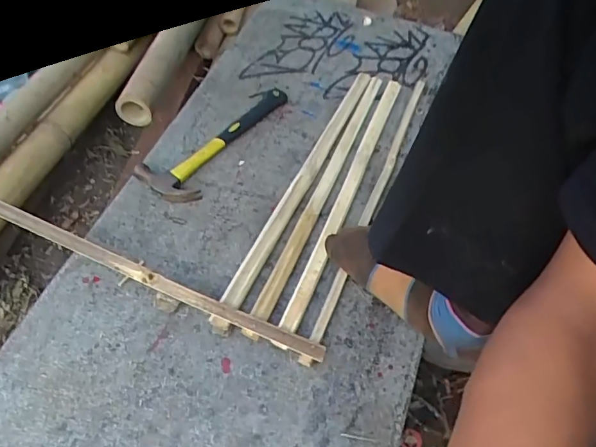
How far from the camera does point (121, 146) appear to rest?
1.053 m

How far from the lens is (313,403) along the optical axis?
0.524 metres

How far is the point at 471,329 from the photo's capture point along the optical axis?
20.11 inches

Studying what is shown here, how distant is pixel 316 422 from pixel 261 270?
19.0 cm

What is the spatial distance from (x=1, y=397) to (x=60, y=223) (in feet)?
1.647

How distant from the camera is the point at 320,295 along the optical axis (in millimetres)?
591

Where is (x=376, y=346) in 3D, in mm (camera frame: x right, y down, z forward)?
(92, 146, 567)

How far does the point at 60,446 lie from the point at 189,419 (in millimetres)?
132

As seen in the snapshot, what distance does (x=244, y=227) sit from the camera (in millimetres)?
636

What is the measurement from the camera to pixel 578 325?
0.943 ft

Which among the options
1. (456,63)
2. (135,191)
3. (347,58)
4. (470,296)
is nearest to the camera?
(456,63)

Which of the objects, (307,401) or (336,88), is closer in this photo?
(307,401)

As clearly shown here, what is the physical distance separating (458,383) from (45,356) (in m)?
0.655

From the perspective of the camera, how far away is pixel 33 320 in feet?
1.771

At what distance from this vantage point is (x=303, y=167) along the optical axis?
68.8 centimetres

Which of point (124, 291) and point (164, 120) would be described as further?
point (164, 120)

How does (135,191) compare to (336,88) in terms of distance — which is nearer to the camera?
(135,191)

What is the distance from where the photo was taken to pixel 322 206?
0.658 metres

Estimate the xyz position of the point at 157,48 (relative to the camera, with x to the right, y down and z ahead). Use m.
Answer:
(-0.286, -0.356, 0.941)

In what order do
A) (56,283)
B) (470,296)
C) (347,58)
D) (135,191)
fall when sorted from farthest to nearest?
1. (347,58)
2. (135,191)
3. (56,283)
4. (470,296)

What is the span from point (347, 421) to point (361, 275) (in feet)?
0.551

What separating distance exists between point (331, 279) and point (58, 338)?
33.6 cm

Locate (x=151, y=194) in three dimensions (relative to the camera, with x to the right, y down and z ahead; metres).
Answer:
(-0.204, -0.040, 0.644)
